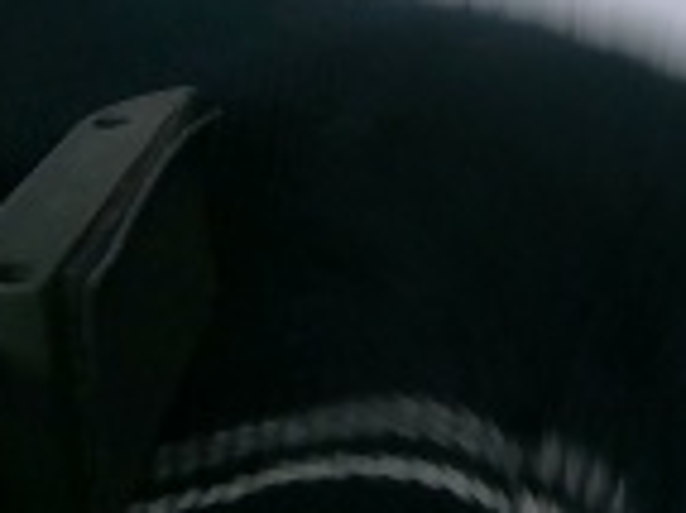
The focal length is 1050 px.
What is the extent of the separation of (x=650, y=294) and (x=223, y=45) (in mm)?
54

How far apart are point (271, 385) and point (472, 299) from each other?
2.0 cm

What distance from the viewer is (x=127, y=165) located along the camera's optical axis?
8.6 centimetres

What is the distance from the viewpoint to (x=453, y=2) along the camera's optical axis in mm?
112

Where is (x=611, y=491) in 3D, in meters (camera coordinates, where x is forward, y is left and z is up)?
(0.090, -0.023, -0.020)

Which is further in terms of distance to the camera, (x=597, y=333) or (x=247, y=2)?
(x=247, y=2)

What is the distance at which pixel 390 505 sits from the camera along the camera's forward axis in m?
0.09

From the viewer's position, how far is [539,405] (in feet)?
0.30

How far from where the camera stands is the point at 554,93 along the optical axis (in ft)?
0.34

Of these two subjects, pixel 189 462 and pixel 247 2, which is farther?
pixel 247 2

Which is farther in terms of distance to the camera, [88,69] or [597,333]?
[88,69]

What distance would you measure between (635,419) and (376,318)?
2.5 centimetres

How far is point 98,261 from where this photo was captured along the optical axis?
75 mm

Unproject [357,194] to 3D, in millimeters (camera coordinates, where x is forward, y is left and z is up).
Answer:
(103, -2, 6)

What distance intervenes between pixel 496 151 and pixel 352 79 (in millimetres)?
18

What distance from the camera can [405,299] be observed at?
0.10 meters

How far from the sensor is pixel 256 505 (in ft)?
0.30

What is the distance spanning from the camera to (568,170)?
100 mm

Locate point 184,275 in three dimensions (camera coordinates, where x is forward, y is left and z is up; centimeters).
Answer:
(9.4, 1.4, -0.1)
